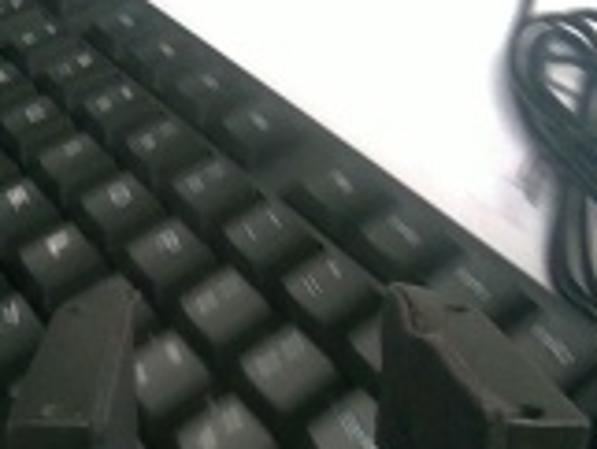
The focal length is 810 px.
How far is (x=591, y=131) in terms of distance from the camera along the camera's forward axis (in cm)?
22.1

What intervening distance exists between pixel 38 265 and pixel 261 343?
0.051m

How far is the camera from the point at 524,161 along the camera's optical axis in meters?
0.231

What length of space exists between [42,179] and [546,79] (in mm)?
142

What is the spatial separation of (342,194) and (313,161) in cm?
1.6

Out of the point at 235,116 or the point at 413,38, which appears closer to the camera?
the point at 235,116

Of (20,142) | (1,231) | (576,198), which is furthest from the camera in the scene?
(576,198)

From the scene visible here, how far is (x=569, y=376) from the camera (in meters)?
0.153

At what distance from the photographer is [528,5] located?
276mm

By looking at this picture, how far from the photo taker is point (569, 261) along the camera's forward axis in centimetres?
20.1

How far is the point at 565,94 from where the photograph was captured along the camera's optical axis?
0.817 feet

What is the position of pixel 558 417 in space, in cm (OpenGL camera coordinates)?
(2.3, -1.8, -7.5)

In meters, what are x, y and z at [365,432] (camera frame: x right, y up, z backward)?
(0.012, -0.037, -0.143)

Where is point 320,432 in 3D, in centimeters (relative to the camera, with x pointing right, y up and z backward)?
(0.4, -3.7, -14.3)

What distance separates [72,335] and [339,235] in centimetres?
9.8

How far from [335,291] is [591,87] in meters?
0.119

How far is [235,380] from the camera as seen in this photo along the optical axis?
5.94 inches

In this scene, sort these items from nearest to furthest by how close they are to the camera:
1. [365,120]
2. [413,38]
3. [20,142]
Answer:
[20,142]
[365,120]
[413,38]

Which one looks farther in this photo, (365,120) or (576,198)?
(365,120)

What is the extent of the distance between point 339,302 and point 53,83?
0.100 meters

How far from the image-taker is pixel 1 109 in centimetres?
20.2

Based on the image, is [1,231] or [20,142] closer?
[1,231]

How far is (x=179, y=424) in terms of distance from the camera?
0.144 meters
